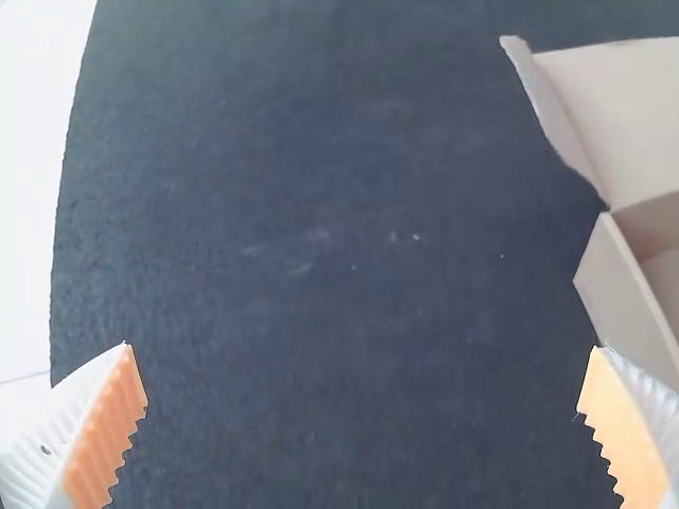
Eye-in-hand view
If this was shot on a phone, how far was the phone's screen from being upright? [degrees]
58°
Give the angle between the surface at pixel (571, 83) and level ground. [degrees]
7°
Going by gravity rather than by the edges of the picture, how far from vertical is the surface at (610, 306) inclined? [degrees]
0°
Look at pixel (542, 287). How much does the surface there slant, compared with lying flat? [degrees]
0°
